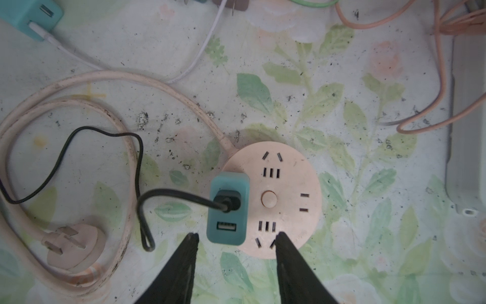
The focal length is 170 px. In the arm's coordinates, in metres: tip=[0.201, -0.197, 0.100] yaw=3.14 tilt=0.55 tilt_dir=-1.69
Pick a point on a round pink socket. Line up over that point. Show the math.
Round pink socket: pixel (286, 200)
Spot straight below the gripper: (234, 234)
Gap right in the picture ≈ 0.051 m
Gap up in the picture ≈ 0.009 m
Picture right, in the arm's axes = (cos(yaw), sin(yaw)) = (cos(3.14), sin(3.14)) = (-1.000, 0.002)
Picture up, in the arm's axes = (-sin(yaw), cos(yaw)) = (-0.002, -1.000)
Move = gap right * picture right + gap up * picture up = 0.051 * (-1.000, 0.002) + 0.009 * (-0.002, -1.000) = (-0.051, -0.009) m
Goal = tip + move = (0.201, -0.197) + (-0.051, -0.009) = (0.150, -0.206) m
Length of the move = sqrt((-0.051)^2 + (-0.009)^2) = 0.052 m
Lined up before moving (within 0.02 m)? 0.052 >= 0.02, so no
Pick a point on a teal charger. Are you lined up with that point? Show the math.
Teal charger: pixel (227, 237)
Spot straight below the gripper: (234, 234)
Gap right in the picture ≈ -0.005 m
Gap up in the picture ≈ -0.002 m
Picture right, in the arm's axes = (cos(yaw), sin(yaw)) = (cos(3.14), sin(3.14)) = (-1.000, 0.002)
Picture up, in the arm's axes = (-sin(yaw), cos(yaw)) = (-0.002, -1.000)
Move = gap right * picture right + gap up * picture up = -0.005 * (-1.000, 0.002) + (-0.002) * (-0.002, -1.000) = (0.005, 0.002) m
Goal = tip + move = (0.201, -0.197) + (0.005, 0.002) = (0.206, -0.195) m
Length of the move = sqrt(0.005^2 + 0.002^2) = 0.005 m
Lined up (within 0.02 m)? 0.005 < 0.02, so yes
